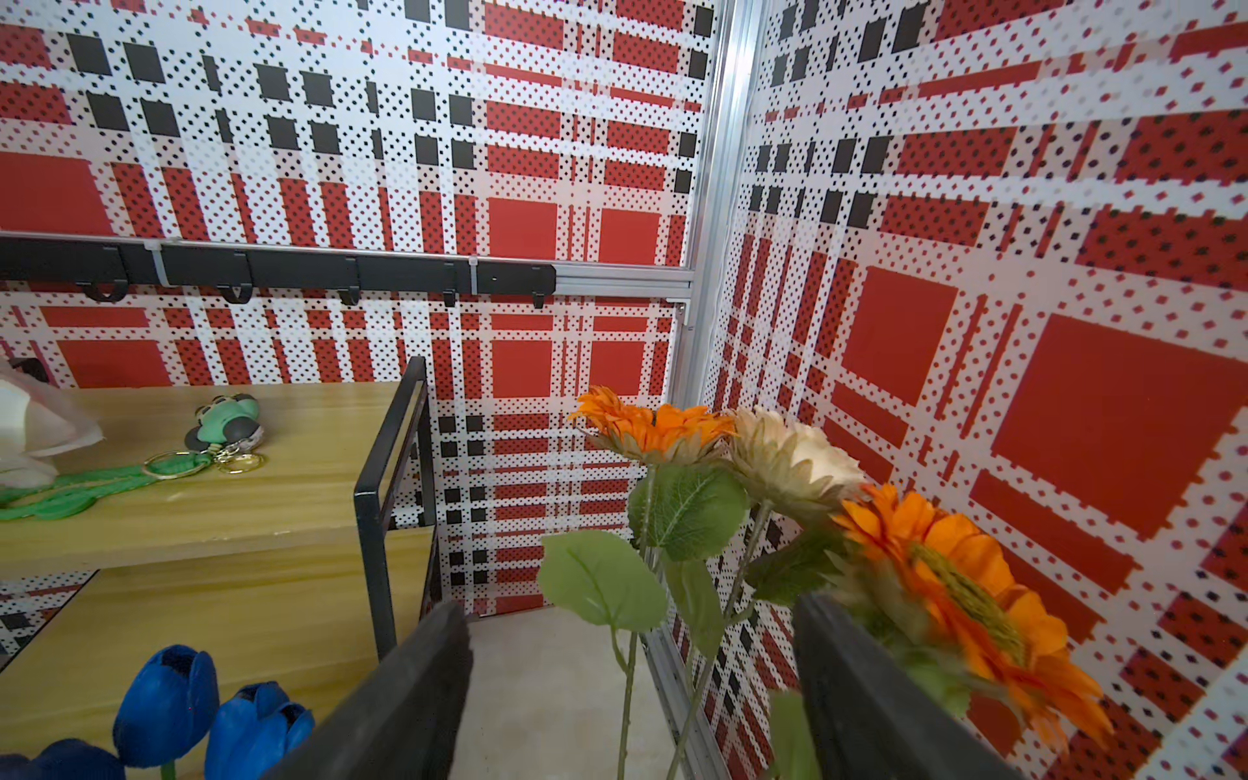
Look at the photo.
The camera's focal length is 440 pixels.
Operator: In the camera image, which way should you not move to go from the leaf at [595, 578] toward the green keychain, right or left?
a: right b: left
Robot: a
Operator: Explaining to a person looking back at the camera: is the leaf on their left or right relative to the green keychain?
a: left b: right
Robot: a
